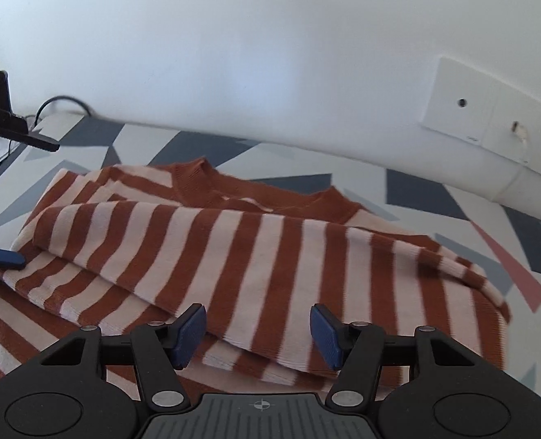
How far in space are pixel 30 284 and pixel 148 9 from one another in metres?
0.34

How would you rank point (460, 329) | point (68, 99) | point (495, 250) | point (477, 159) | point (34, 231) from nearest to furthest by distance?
point (460, 329) → point (34, 231) → point (495, 250) → point (477, 159) → point (68, 99)

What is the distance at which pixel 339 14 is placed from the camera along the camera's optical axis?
27.0cm

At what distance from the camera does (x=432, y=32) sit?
0.25m

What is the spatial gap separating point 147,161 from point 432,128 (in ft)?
1.10

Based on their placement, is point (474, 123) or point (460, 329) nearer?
point (460, 329)

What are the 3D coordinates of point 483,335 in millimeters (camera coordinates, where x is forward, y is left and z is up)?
(160, -146, -75)

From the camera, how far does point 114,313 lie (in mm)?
176

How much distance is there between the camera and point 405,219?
0.946 feet

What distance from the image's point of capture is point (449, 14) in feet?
0.76

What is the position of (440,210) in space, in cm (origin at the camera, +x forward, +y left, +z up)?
(30.7, -19.1, 1.2)

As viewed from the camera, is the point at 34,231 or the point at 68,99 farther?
the point at 68,99

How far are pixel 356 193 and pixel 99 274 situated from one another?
25.4cm

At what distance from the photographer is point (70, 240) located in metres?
0.21

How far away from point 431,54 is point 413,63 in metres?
0.03

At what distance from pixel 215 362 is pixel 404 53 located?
342 mm

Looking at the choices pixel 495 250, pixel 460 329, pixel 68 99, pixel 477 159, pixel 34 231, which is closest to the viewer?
pixel 460 329

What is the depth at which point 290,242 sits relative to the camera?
217 millimetres

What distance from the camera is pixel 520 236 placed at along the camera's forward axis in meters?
0.29

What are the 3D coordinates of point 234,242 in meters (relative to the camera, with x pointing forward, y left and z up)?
(0.218, 0.026, -0.016)

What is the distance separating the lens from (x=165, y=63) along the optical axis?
346 mm

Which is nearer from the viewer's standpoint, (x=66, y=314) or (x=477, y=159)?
(x=66, y=314)

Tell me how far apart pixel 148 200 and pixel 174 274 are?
0.10 m
